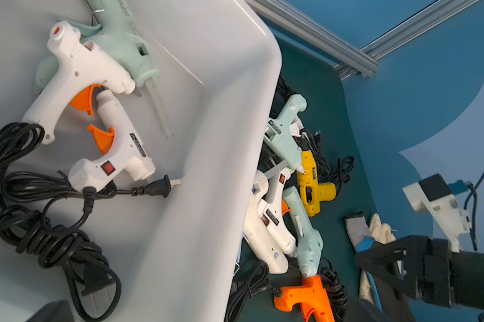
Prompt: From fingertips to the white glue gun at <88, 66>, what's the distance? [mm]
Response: 243 mm

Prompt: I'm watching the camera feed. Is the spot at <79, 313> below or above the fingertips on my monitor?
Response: below

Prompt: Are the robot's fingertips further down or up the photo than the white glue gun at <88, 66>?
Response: down

